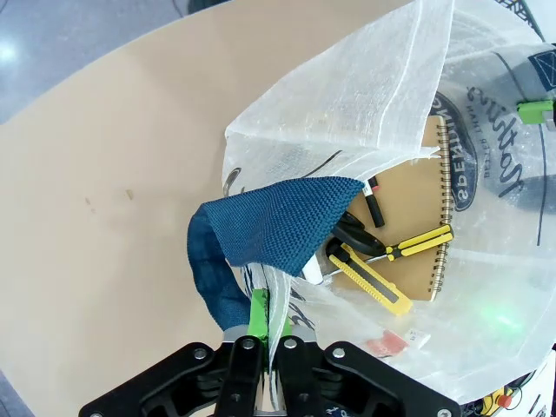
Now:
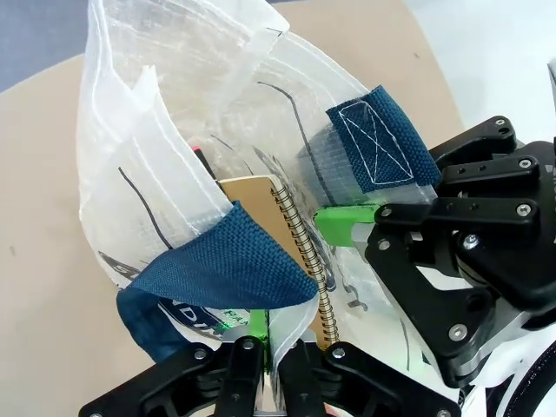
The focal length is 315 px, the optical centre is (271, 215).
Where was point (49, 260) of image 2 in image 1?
[171, 195]
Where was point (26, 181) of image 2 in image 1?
[145, 124]
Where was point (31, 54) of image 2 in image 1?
[105, 34]
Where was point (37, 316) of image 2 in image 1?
[155, 251]
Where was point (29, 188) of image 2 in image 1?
[149, 130]
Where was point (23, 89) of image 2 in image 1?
[133, 44]
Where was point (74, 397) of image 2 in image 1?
[185, 333]
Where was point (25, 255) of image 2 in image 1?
[145, 193]
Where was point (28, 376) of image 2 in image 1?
[137, 314]
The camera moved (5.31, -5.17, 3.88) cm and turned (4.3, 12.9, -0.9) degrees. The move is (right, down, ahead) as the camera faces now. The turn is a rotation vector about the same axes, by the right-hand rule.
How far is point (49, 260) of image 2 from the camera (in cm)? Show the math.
Match in image 1: (171, 195)
Lens distortion: too large to triangulate
Depth: about 30.1 cm
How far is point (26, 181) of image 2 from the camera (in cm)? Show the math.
Match in image 1: (145, 124)
Lens distortion: too large to triangulate
Depth: about 29.2 cm
